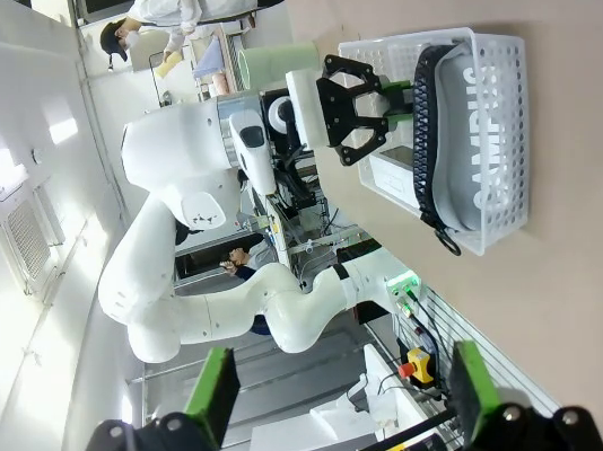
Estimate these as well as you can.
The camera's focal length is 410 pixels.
* **the surface at x=434, y=197 depth (from camera) (m):** 0.390
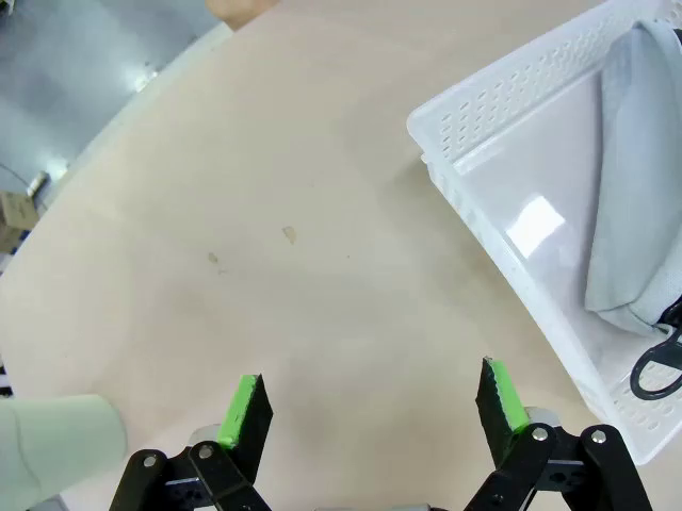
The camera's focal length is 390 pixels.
* **the surface at x=580, y=52 depth (from camera) (m):** 0.205
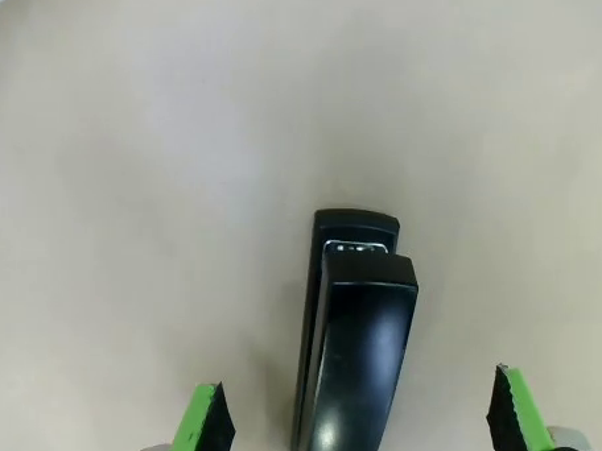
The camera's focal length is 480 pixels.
* **the surface at x=487, y=162 depth (from camera) (m):** 0.181
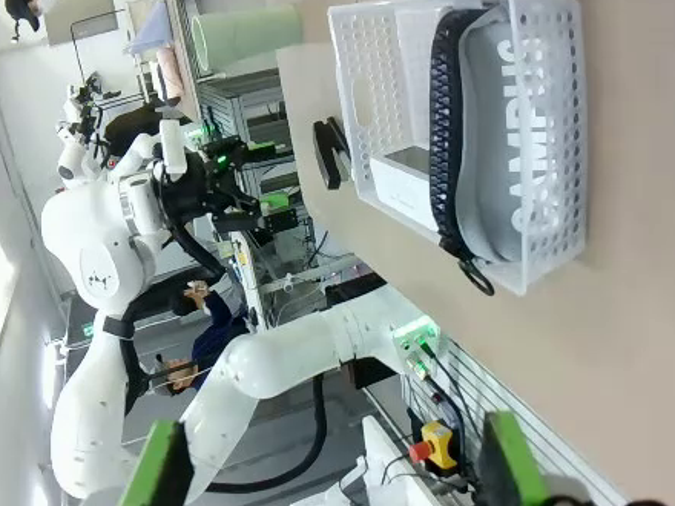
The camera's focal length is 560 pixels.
* **the surface at x=32, y=236 depth (from camera) (m):** 5.205
